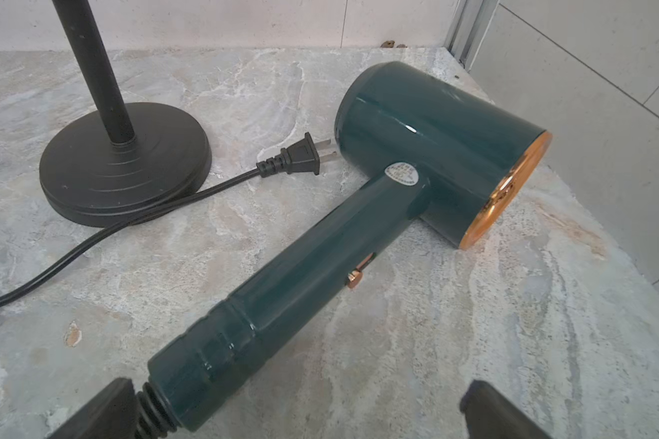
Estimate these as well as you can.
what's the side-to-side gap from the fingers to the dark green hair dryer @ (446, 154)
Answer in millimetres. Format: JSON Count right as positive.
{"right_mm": 82}
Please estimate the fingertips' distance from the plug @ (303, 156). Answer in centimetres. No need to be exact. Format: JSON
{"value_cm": 18}
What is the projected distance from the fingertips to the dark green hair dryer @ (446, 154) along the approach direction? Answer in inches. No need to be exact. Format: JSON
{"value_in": 5}
